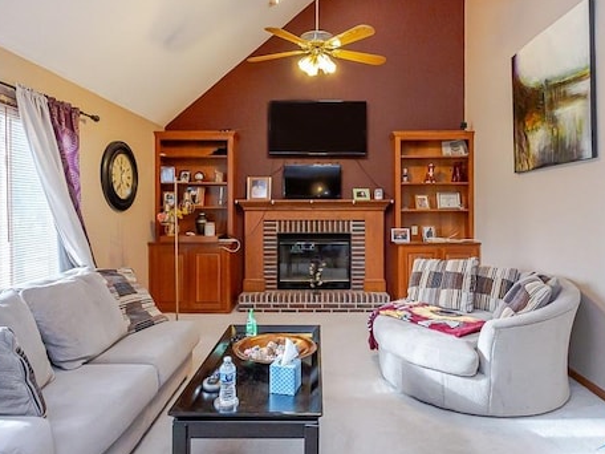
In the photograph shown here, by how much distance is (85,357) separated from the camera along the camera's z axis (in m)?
2.57

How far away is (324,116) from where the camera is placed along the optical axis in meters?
5.85

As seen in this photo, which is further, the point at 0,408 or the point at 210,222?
the point at 210,222

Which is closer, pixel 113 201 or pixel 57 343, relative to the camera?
pixel 57 343

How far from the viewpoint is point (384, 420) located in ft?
8.82

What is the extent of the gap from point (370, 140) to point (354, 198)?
0.88 meters

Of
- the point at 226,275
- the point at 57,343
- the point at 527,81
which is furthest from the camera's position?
the point at 226,275

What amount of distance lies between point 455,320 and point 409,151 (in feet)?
10.6

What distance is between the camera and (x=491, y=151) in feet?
16.3

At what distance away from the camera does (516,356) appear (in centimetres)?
261

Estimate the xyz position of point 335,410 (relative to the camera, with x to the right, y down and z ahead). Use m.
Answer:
(0.22, 1.20, 2.83)

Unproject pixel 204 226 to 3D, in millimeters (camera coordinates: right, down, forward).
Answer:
(-1314, -16, 5847)

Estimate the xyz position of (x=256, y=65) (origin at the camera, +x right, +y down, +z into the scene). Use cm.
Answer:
(-63, -226, 590)

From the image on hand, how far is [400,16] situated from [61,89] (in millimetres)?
4422

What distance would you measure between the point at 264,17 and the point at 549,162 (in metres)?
3.76

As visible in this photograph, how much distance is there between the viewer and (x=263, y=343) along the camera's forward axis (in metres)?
2.74

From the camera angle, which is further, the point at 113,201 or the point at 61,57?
the point at 113,201

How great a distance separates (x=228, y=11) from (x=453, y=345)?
3.95 meters

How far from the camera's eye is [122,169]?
15.4 feet

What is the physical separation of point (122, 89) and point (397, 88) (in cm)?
355

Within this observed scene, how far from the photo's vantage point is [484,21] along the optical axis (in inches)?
197

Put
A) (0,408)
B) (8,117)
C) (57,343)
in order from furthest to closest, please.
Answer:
(8,117) > (57,343) > (0,408)

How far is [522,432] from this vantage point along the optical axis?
2504 mm
